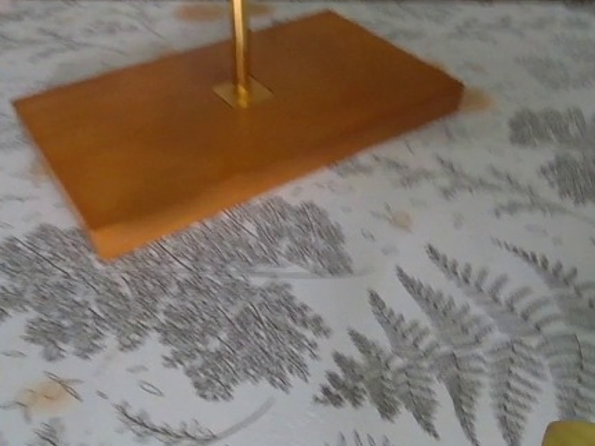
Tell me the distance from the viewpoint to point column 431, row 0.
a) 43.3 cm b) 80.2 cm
a)
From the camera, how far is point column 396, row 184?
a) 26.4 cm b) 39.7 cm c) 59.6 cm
a)
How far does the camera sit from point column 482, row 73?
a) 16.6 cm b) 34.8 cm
b)
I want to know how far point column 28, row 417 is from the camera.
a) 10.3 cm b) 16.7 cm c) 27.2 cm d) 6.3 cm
b)
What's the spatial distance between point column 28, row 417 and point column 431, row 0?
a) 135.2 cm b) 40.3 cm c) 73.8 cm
b)
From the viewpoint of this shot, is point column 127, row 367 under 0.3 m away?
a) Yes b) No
a)
